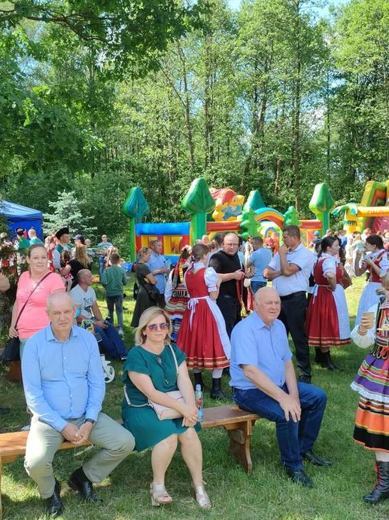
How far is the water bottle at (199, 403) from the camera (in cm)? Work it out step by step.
Edges: (197, 383), (201, 422)
Physical span ~ 27.6 cm
Apparent span = sqrt((201 - 197)**2 + (422 - 383)**2) = 39 px
Focal length ~ 520 px
Distance = focal length * physical span / apparent span = 520 * 27.6 / 39 = 368.0 cm
